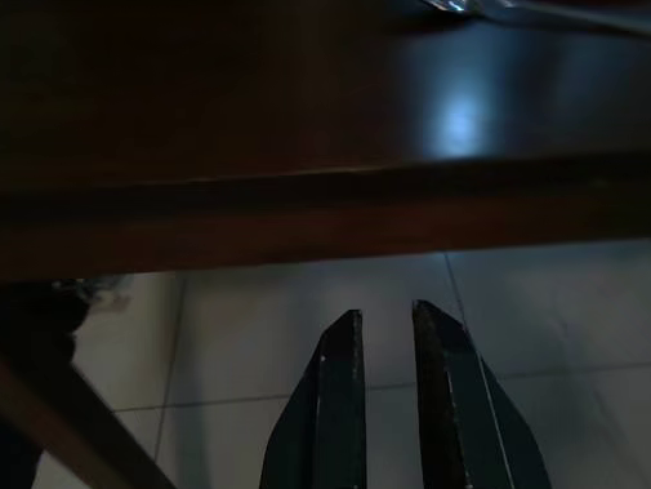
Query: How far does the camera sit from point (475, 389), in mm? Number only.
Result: 77
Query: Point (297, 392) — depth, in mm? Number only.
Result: 91
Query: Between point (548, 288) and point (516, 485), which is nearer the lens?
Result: point (516, 485)
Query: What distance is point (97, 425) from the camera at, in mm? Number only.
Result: 441
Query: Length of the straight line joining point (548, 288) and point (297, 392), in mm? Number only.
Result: 1003
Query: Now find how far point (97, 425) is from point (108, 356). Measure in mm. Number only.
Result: 504
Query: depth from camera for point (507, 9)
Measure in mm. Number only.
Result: 273
